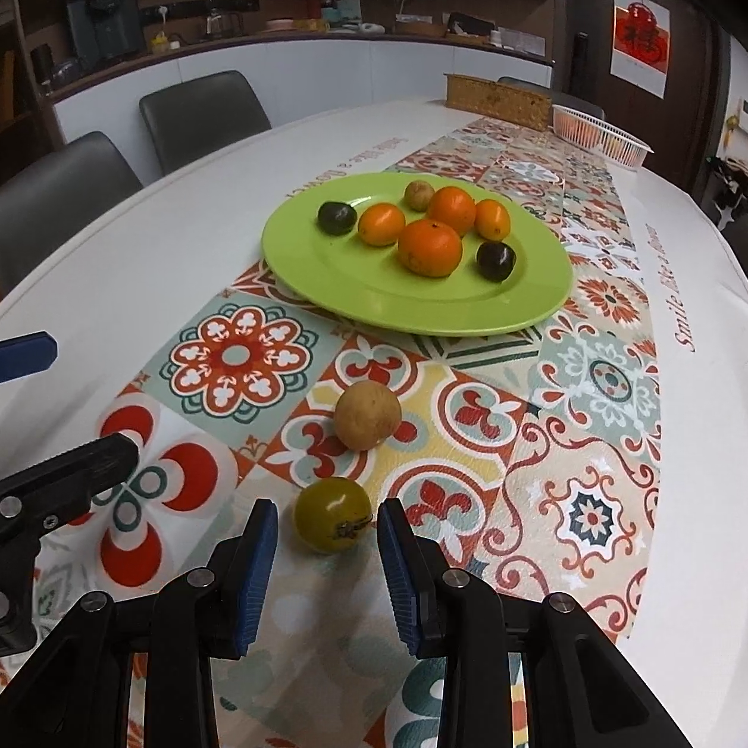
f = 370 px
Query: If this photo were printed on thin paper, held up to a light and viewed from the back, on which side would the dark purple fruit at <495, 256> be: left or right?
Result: left
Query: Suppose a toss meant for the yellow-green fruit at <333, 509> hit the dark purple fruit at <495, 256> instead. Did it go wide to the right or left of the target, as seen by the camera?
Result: right
